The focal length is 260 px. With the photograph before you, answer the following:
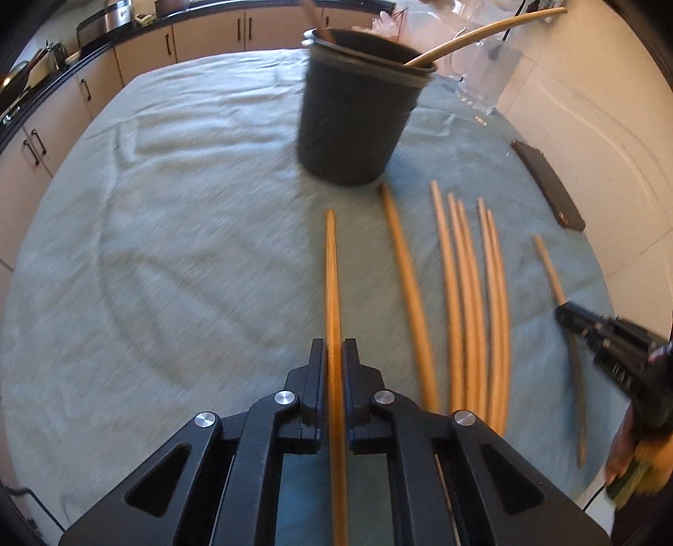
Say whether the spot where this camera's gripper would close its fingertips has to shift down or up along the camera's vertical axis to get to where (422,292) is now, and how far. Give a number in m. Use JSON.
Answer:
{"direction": "up", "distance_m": 0.027}

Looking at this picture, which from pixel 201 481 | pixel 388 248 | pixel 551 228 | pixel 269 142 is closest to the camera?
pixel 201 481

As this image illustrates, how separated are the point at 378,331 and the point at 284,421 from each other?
82mm

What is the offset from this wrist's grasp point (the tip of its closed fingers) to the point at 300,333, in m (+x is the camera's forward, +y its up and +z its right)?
(0.002, 0.007, -0.018)

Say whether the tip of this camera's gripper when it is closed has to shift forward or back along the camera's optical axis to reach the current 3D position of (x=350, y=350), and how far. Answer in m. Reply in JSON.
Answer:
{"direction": "back", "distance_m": 0.026}

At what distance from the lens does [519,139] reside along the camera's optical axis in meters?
0.315

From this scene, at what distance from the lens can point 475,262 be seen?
0.171 meters

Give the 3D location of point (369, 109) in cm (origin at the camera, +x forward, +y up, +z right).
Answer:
(12.1, 9.5, 1.9)

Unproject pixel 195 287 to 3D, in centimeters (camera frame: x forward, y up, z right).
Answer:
(13.3, -0.4, -7.9)

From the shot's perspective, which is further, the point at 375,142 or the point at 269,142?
the point at 269,142

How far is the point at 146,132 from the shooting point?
18.4 centimetres

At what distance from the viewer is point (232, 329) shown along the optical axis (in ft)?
0.418

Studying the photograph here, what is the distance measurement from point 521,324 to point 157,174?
0.312 m

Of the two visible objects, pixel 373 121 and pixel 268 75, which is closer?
pixel 373 121

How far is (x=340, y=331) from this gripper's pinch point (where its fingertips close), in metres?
0.009

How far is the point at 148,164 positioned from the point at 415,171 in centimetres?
23.7

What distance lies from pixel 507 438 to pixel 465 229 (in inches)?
6.32

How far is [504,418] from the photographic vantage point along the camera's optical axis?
0.124 m

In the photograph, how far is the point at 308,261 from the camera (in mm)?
151

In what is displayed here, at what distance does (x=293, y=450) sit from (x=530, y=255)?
245 millimetres

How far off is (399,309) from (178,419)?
13.8 cm

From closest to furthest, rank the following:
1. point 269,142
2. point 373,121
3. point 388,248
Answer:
point 373,121, point 388,248, point 269,142

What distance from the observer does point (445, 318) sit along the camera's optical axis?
0.492 ft

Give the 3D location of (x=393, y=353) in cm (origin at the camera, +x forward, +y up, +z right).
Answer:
(13.6, -4.0, 3.2)

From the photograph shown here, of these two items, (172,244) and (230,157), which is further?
(230,157)

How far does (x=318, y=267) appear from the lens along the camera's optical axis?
0.151 m

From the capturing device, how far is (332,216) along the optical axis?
16.7cm
